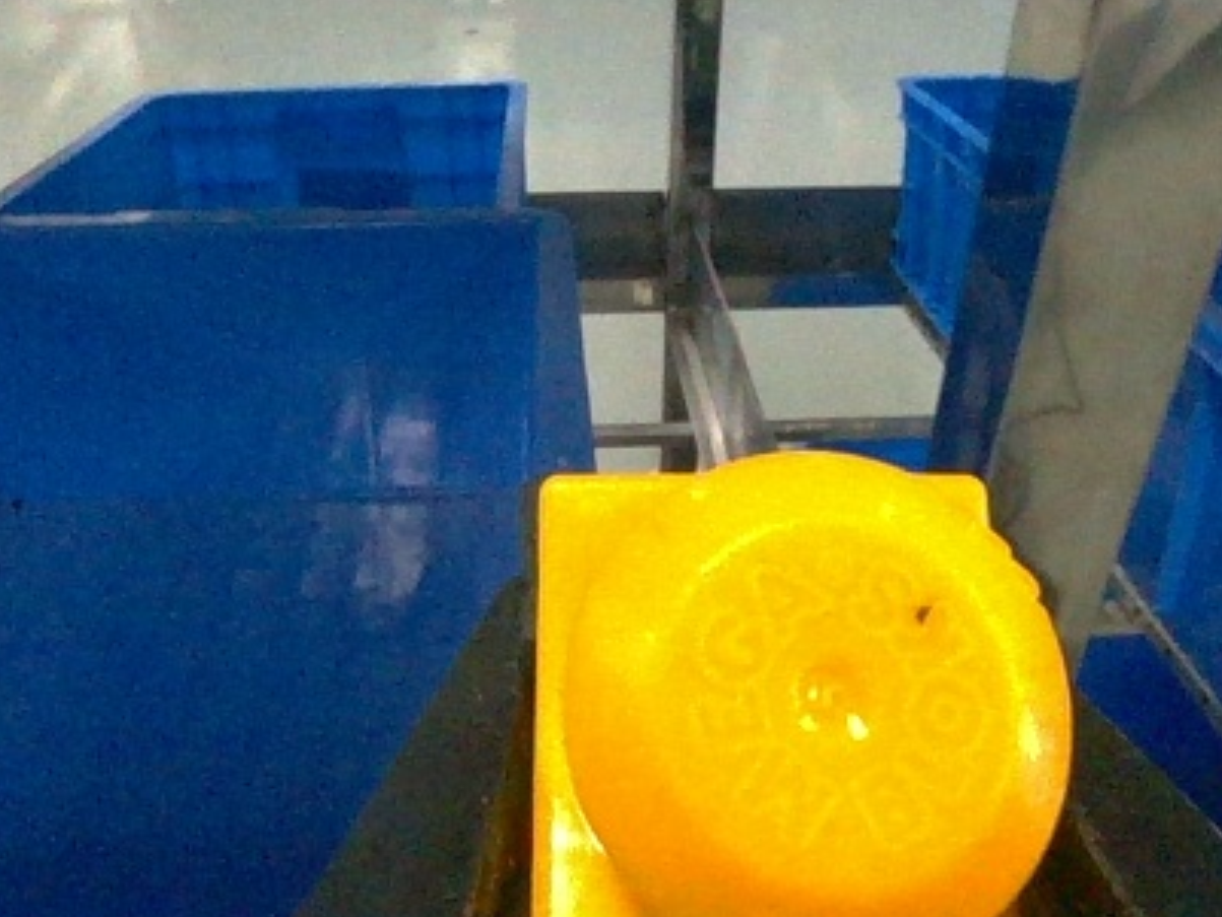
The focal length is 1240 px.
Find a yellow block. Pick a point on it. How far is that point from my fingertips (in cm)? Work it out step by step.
Where the fingertips would meet: at (725, 630), depth: about 10.0 cm
Yellow block: at (806, 705), depth: about 6.6 cm
Ahead = object depth - fingertip depth = 6.6 - 10.0 = -3.4 cm
Right of the fingertips: about 0.1 cm
Down from the fingertips: about -0.4 cm
Straight-line distance = sqrt(ahead^2 + right^2 + down^2) = sqrt((-3.4)^2 + 0.1^2 + (-0.4)^2) = 3.4 cm
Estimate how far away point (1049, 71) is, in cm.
24.1
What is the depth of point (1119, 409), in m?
0.28
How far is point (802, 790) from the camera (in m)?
0.06
